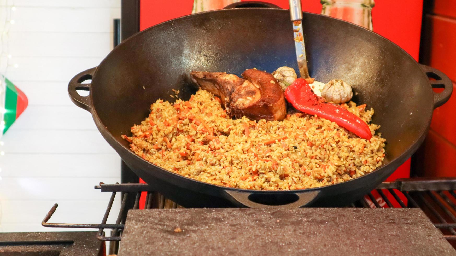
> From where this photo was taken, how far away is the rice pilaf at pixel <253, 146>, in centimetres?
92.7 centimetres
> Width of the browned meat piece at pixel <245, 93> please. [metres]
0.092 metres
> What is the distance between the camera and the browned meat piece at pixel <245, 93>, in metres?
1.009 metres
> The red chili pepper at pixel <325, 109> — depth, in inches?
39.8 inches
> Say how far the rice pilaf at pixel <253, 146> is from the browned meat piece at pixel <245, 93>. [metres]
0.125 metres
